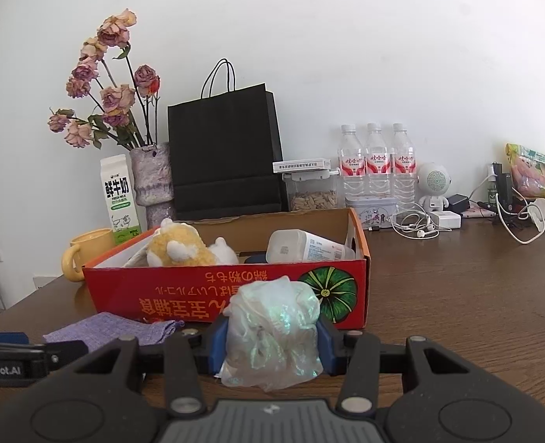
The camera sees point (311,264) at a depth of 23.7cm.
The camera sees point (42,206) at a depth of 90.4cm.
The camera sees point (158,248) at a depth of 27.1cm.
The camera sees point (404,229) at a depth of 52.5cm.
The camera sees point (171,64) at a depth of 70.4cm.
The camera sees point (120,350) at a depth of 7.4cm.
